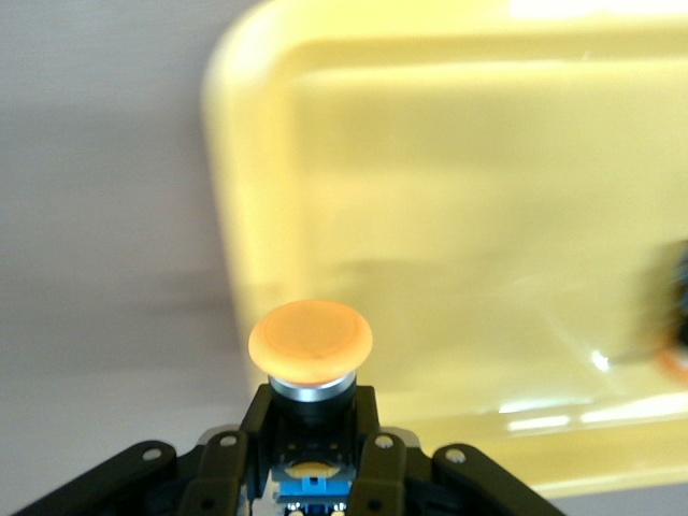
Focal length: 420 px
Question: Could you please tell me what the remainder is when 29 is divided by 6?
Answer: The remainder is 5, because 6 times 4 is 24 and 29 minus 24 is 5.

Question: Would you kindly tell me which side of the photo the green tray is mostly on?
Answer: The tray is actually yellow rather than green, and it is mostly on the right side.

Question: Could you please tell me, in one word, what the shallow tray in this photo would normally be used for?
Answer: Holding

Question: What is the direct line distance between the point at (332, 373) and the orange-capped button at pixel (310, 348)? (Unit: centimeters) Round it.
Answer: 1 centimetre

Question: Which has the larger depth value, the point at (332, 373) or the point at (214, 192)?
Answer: the point at (214, 192)

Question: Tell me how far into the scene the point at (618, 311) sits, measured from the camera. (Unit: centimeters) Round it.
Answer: 23 centimetres

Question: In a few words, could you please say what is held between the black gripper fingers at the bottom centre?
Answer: An orange-capped push button

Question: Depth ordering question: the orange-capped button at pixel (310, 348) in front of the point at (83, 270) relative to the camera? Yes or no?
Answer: yes

